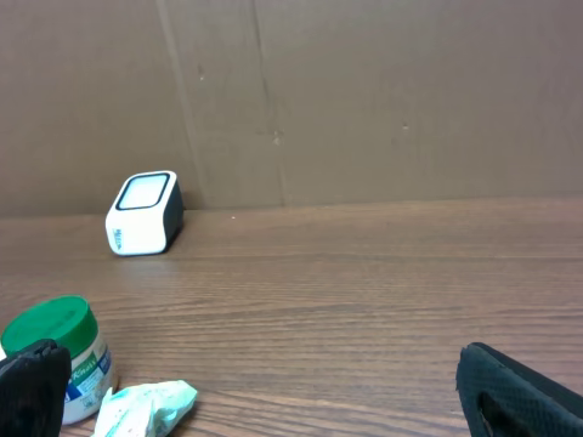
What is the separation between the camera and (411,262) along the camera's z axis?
458mm

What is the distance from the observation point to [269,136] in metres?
0.622

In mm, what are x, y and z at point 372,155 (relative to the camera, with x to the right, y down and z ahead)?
(121, -94, 600)

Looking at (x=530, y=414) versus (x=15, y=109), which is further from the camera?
(x=15, y=109)

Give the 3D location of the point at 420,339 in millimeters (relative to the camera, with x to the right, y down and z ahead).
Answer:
(112, 105, 348)

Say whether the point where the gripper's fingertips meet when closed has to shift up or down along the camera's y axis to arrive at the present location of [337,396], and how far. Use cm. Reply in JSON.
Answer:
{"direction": "down", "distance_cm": 10.3}

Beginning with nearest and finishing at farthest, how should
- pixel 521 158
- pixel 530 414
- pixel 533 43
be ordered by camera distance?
pixel 530 414, pixel 533 43, pixel 521 158

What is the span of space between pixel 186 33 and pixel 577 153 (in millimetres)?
569

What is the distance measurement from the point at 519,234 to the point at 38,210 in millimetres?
887

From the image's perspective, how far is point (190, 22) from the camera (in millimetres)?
567

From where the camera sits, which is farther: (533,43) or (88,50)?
(88,50)

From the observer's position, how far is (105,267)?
543 mm

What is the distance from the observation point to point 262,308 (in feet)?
1.361

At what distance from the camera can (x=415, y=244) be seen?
49.3 cm

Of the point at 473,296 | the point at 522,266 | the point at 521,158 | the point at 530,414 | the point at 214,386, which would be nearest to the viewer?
the point at 530,414

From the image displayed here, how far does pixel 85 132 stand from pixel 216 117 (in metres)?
0.267

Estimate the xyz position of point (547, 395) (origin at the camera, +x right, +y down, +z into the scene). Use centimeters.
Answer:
(4.4, 3.0, 6.9)

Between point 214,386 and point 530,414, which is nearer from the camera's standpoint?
point 530,414

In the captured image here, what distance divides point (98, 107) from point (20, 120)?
0.638 feet

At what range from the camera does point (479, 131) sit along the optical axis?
0.552 metres

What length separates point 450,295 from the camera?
0.396m

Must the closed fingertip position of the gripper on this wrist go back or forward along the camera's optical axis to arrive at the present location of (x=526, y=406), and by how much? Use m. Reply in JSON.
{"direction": "back", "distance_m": 0.022}

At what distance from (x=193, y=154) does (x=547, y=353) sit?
0.550 metres

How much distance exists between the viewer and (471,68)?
20.43 inches

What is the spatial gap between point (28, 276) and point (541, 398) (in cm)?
64.6

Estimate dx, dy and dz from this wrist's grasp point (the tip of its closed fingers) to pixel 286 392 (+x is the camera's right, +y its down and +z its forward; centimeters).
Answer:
(0.1, 10.4, 21.9)

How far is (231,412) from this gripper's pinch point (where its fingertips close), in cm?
24.2
